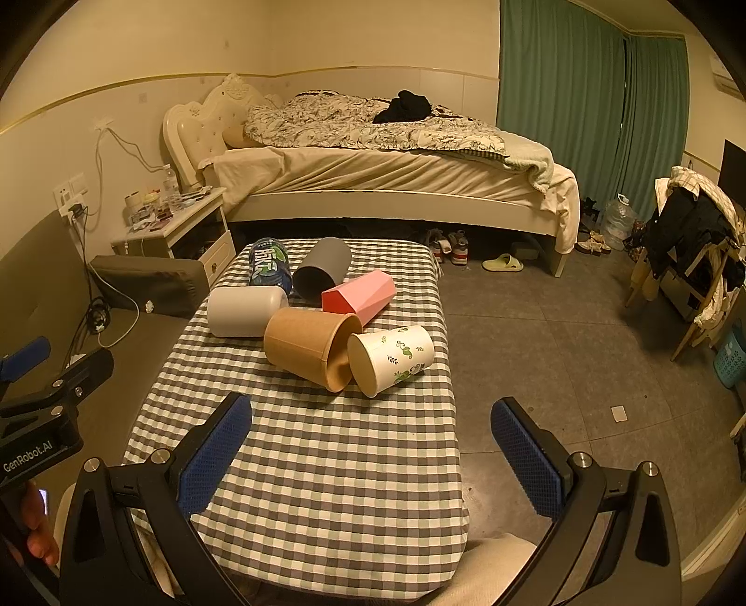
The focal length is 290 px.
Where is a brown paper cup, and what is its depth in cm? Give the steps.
Location: (304, 341)
Edges: (303, 377), (317, 311)
Size in pixels = √((317 − 303)² + (377 − 311)²) = 67 px
Physical size ≈ 7.2 cm
Depth = focal length × physical size ÷ size in pixels = 290 × 7.2 ÷ 67 = 31.2 cm
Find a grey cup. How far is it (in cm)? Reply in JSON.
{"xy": [325, 266], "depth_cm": 40.4}
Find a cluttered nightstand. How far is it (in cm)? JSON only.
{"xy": [205, 240], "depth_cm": 126.2}
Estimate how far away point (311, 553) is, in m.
0.185
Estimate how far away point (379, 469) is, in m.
0.253
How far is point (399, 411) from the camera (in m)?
0.303
